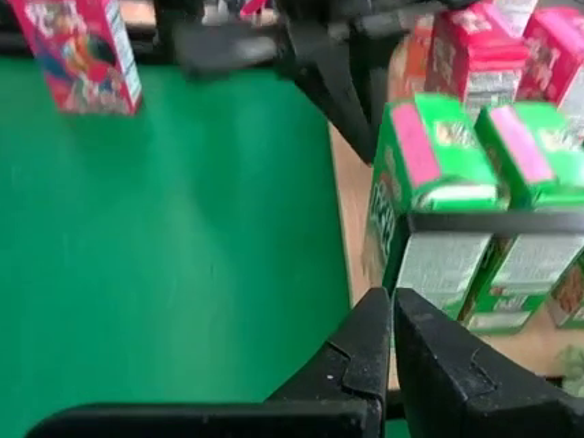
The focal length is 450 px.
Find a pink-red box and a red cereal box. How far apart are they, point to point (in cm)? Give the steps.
Pink-red box: at (476, 62), depth ≈ 26.5 cm
Red cereal box: at (74, 27), depth ≈ 38.4 cm
Gap in the image plane ≈ 32.9 cm
Depth gap = 38.4 - 26.5 = 11.9 cm
Straight-line distance = √(gap in the image plane² + depth gap²) = √(32.9² + 11.9²) = 35.0 cm
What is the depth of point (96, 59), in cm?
40.7
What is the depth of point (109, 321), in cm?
30.1
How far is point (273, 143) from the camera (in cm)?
44.9
